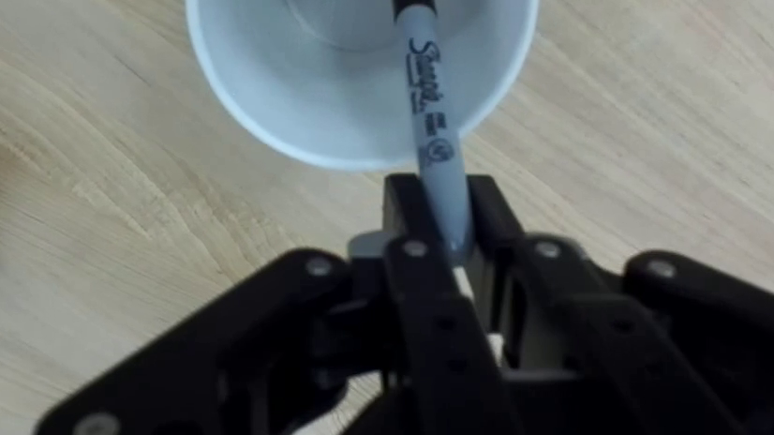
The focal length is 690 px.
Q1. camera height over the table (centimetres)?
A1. 28.4 cm

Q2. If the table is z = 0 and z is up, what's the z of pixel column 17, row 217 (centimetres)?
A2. 0.0 cm

